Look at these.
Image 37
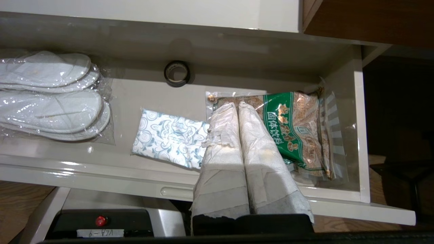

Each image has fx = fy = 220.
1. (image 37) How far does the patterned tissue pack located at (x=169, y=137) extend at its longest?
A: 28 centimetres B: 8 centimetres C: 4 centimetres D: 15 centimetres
D
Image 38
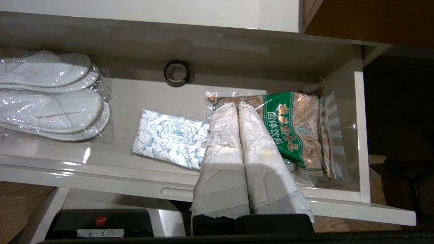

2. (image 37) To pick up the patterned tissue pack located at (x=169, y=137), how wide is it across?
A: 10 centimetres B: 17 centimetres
A
